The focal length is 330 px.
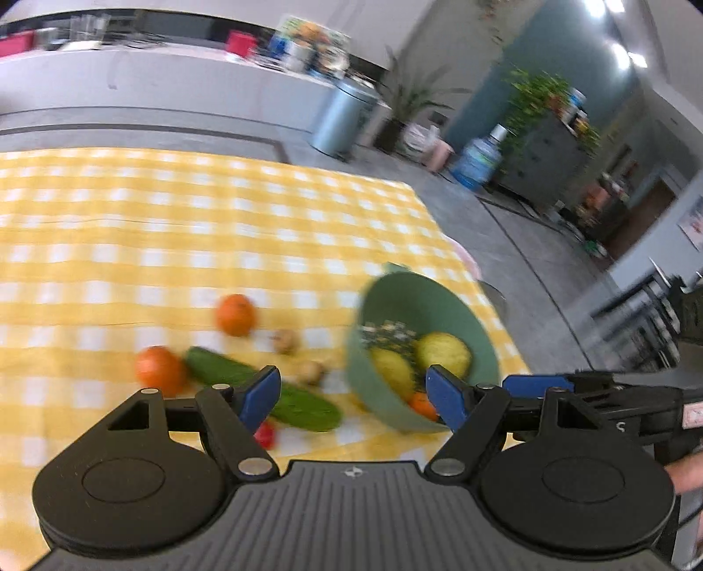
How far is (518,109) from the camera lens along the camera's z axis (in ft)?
7.047

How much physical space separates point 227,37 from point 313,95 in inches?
24.40

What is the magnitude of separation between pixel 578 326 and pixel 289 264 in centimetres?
228.6

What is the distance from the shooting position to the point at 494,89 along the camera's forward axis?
79.76 inches

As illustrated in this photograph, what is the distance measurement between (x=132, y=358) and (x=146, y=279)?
96mm

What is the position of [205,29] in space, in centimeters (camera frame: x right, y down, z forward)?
(-78.3, -139.2, 118.2)

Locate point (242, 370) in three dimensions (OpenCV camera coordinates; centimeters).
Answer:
(-9.7, 6.8, 27.1)

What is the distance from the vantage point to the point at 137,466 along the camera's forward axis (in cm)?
5.1

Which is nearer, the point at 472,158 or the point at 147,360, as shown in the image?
the point at 147,360

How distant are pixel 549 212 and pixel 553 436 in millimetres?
4037

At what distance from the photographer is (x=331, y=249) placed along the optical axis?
481 mm

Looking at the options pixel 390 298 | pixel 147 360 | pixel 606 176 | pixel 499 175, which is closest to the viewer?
pixel 147 360

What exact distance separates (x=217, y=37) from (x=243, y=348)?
5.917 feet

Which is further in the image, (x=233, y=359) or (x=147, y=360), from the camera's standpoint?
(x=233, y=359)

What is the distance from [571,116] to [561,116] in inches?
8.83

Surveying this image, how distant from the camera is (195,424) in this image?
0.279 ft

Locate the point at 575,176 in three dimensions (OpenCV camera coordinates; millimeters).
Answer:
(2451, -1281, 2847)

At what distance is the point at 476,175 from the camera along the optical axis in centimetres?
231.4

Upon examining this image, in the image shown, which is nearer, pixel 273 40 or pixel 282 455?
pixel 282 455

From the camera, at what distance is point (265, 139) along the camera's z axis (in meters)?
1.449

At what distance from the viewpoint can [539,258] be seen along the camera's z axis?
228.3cm

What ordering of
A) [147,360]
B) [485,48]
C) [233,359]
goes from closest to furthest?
1. [147,360]
2. [233,359]
3. [485,48]

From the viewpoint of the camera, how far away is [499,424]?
0.076 metres
